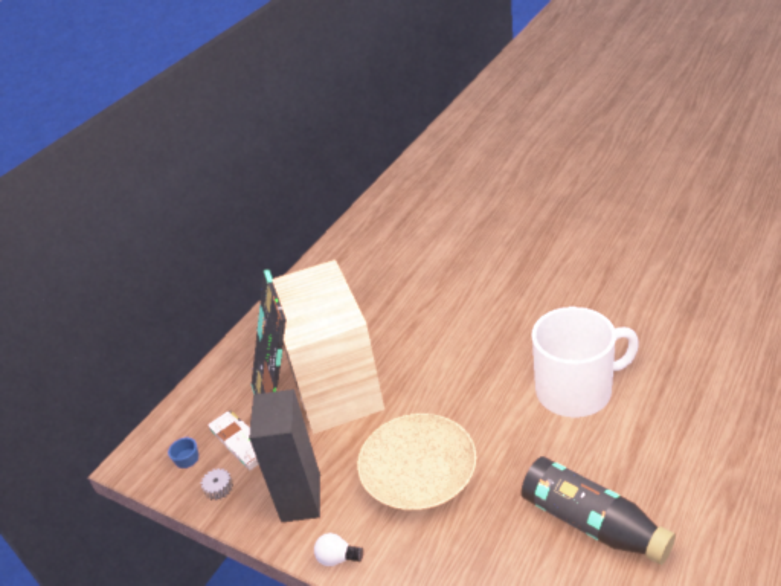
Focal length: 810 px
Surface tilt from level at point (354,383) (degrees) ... 90
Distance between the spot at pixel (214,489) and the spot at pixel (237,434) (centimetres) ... 7.6
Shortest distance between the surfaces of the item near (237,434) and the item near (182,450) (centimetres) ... 2.4
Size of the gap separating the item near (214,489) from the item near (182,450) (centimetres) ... 3.1
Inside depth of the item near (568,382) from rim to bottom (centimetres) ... 7.6
